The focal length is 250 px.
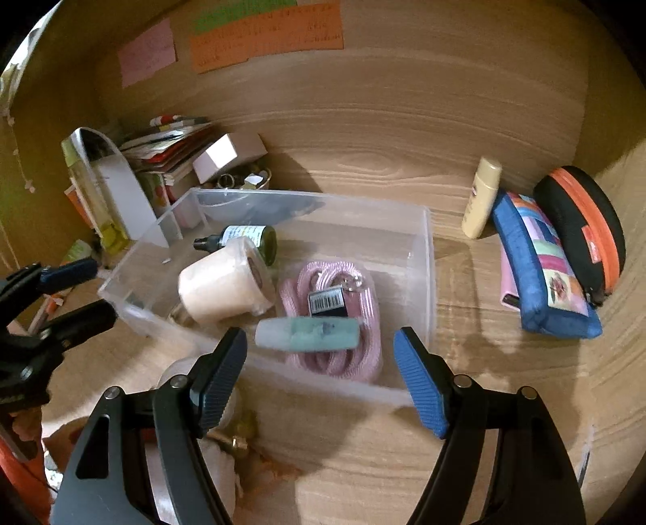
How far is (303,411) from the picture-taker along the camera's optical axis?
6.33 inches

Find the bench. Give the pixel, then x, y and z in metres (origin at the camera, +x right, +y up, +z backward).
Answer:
(363, 169), at (0.056, 0.127, -0.300)

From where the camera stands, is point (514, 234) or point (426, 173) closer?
point (514, 234)

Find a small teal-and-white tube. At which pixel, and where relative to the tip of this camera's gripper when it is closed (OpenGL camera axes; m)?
(309, 333), offset (-0.008, -0.006, -0.028)

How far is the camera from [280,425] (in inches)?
6.05

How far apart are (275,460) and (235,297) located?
12.4cm

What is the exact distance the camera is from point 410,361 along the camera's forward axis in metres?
0.09

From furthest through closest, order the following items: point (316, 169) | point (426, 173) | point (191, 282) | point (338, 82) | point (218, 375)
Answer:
point (316, 169) → point (426, 173) → point (338, 82) → point (191, 282) → point (218, 375)

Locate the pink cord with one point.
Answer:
(363, 299)

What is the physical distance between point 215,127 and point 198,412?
36.1 centimetres

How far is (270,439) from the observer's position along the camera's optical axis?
0.15 meters

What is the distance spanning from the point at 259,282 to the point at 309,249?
0.324 feet

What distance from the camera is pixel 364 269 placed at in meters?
0.21

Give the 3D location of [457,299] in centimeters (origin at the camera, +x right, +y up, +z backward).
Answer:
(13.3, -3.0, -21.4)

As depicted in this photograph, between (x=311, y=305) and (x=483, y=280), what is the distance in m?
0.19

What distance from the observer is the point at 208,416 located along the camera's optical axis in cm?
6.3

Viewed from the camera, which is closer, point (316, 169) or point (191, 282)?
point (191, 282)

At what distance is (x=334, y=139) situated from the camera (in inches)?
11.04

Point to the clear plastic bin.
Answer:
[428,258]

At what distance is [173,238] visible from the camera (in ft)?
0.76

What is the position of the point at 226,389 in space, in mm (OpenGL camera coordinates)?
(-35, -45, -81)
